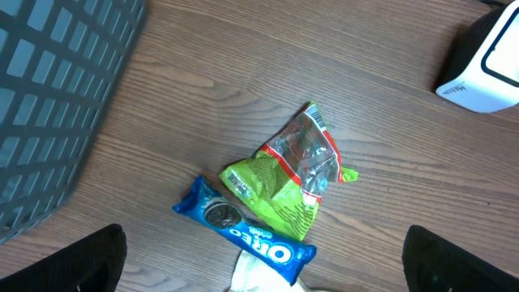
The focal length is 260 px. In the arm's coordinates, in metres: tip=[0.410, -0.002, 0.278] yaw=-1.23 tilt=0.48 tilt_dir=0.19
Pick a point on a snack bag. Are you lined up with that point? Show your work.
Snack bag: at (289, 175)
Where the gripper would land: (244, 176)
Error right in the image ≈ 0.058 m
Error up in the image ≈ 0.002 m
Image right, in the arm's axes = (cos(yaw), sin(yaw)) = (cos(-1.23), sin(-1.23)) = (0.334, -0.942)
Image up, in the arm's axes = (-sin(yaw), cos(yaw)) = (0.942, 0.334)
Move = error right · image right + error up · image up = 0.058 · (0.334, -0.942) + 0.002 · (0.942, 0.334) = (0.021, -0.054) m
New position = tip + move = (0.410, -0.002) + (0.021, -0.054) = (0.431, -0.056) m
Length of the move = √(0.021² + (-0.054)²) = 0.058 m
Lined up (within 0.02 m)? 0.058 ≥ 0.02, so no
